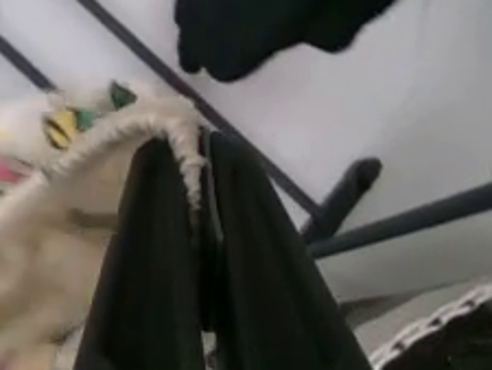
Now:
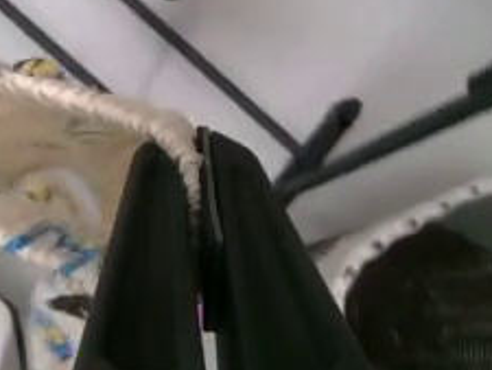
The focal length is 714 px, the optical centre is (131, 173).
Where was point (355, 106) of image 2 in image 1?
[374, 167]
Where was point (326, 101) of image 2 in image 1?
[345, 161]
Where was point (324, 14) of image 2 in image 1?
[344, 70]
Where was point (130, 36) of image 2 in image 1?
[147, 92]
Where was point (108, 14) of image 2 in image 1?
[125, 70]
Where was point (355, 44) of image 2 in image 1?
[375, 101]
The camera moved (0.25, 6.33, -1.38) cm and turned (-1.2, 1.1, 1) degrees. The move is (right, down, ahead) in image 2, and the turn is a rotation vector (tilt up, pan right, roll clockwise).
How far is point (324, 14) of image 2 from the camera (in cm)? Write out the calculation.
Same point in image 1: (344, 70)
Lens distortion: small
With the camera's turn undone = (344, 70) rotated by (1.2, -1.1, -1) degrees = (328, 52)
Parallax in y = 52 - 14 = 38 px
Pixels from centre = 52 - 173 = -121 px
Depth = (focal length * move down - pixels from centre * move ahead) / parallax = (714 * 6.33 - (-121) * (-1.38)) / 38 = (4519.62 - 166.98) / 38 = 4352.64 / 38 = 114.5 cm
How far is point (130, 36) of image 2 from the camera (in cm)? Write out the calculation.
Same point in image 1: (147, 92)
Lens distortion: small
With the camera's turn undone = (147, 92) rotated by (1.2, -1.1, -1) degrees = (132, 77)
Parallax in y = 77 - 36 = 41 px
Pixels from centre = 77 - 173 = -96 px
Depth = (focal length * move down - pixels from centre * move ahead) / parallax = (714 * 6.33 - (-96) * (-1.38)) / 41 = (4519.62 - 132.48) / 41 = 4387.14 / 41 = 107.0 cm
